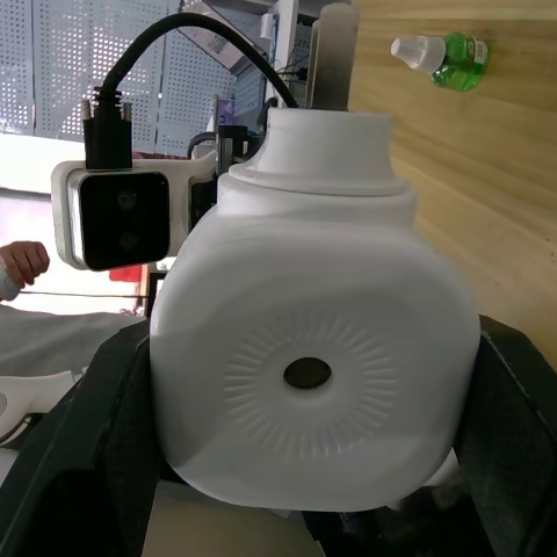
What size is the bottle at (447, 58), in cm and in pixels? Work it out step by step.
Physical size ≈ 7.9 cm
Endpoints: (392, 45), (484, 68)
Size in pixels = √((484 - 392)² + (68 - 45)²) = 95 px
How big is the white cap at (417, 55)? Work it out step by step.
Physical size ≈ 4.0 cm
Endpoints: (393, 55), (445, 55)
Size in pixels = 445 - 393 = 52 px
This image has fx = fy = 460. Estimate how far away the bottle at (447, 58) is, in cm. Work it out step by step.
Distance from the camera = focal length × physical size / size in pixels = 460 × 7.9 / 95 = 38.3 cm
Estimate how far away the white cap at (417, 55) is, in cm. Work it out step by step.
Distance from the camera = focal length × physical size / size in pixels = 460 × 4.0 / 52 = 35.4 cm
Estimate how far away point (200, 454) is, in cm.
8.2
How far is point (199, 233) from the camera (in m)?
0.077
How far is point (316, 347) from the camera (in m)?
0.077
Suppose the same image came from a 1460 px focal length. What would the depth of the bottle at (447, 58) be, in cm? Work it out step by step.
Distance from the camera = focal length × physical size / size in pixels = 1460 × 7.9 / 95 = 121.4 cm
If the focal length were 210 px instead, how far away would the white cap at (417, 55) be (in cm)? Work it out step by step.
Distance from the camera = focal length × physical size / size in pixels = 210 × 4.0 / 52 = 16.2 cm
